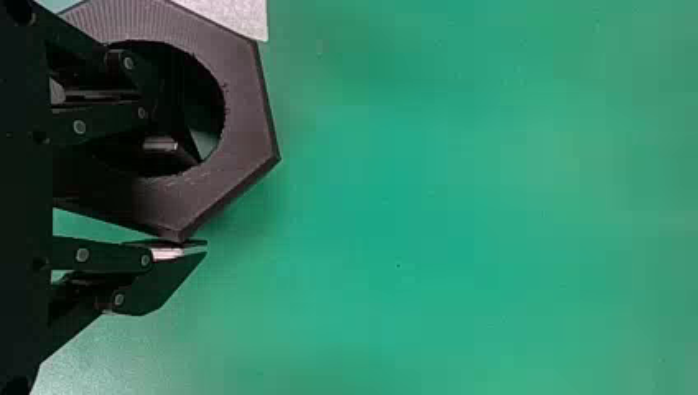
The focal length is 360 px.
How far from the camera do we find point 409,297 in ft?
0.715

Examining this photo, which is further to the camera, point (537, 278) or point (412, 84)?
point (537, 278)

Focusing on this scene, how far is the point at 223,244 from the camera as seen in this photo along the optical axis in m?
0.178

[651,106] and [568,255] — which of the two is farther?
[651,106]

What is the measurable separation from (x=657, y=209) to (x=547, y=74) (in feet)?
0.591

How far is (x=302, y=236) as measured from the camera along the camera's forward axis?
19.4 cm

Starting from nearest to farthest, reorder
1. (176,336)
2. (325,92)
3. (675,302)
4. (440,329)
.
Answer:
(176,336)
(325,92)
(440,329)
(675,302)

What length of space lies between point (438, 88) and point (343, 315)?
0.158m

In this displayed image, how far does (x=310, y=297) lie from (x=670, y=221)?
1.196 feet

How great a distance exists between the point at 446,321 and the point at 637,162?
25.2cm

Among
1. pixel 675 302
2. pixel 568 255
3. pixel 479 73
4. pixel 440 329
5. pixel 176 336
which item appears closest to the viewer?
pixel 176 336

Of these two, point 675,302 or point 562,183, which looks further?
point 675,302

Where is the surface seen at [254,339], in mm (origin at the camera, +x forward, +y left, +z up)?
(181, 49, -71)

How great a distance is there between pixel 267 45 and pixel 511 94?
0.586 ft

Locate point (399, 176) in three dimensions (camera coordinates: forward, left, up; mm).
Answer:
(221, -30, 15)

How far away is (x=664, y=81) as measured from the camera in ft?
1.144

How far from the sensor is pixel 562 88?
0.939 ft

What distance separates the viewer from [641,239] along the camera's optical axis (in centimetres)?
31.9

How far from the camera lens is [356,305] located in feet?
0.669

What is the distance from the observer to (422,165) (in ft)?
0.747

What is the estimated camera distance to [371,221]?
21.1 centimetres

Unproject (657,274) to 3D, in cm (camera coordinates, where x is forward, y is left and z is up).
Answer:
(32.6, -28.5, -6.8)
